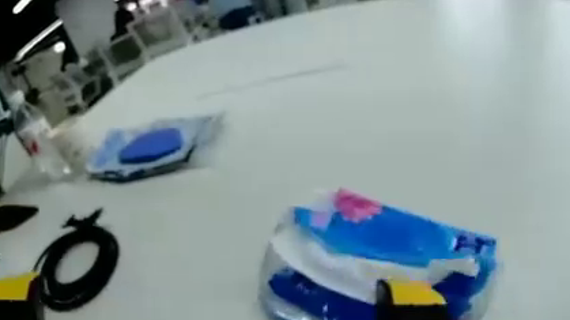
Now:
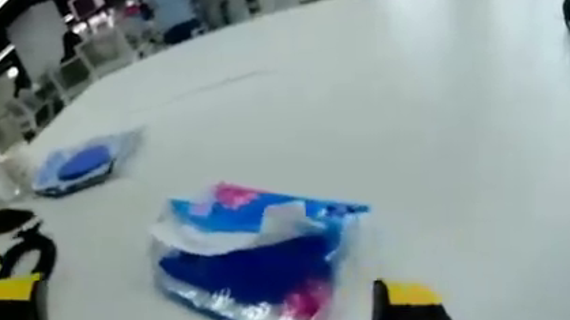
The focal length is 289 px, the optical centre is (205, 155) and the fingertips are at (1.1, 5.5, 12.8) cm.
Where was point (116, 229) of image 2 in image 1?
[198, 229]
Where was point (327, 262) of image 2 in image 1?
[470, 304]
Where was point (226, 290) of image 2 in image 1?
out of view
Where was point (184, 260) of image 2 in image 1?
[299, 281]
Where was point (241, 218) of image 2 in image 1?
[369, 238]
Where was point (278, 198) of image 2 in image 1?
[402, 215]
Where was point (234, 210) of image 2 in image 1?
[355, 224]
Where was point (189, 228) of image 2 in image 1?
[316, 245]
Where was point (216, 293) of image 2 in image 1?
out of view
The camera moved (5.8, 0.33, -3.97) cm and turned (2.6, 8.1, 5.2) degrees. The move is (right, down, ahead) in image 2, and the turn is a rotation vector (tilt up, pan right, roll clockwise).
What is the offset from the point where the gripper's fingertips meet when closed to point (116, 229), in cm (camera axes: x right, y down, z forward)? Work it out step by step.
Match in image 1: (198, 229)
Lens distortion: too large to triangulate
Depth by eye ≈ 28.8 cm
Right of the camera ≈ -9.4 cm
Down from the camera ≈ 7.8 cm
From the fingertips = (right, down, depth) - fingertips = (-9.4, 7.8, 28.8) - (1.1, 5.5, 12.8) = (-10.5, 2.3, 16.0) cm
Between the fingers? no
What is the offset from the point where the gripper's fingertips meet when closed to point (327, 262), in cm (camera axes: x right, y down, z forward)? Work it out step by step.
Match in image 1: (470, 304)
Lens distortion: too large to triangulate
Depth by eye ≈ 14.4 cm
Right of the camera ≈ 6.8 cm
Down from the camera ≈ 6.0 cm
From the fingertips = (right, down, depth) - fingertips = (6.8, 6.0, 14.4) - (1.1, 5.5, 12.8) = (5.7, 0.5, 1.6) cm
Between the fingers? no
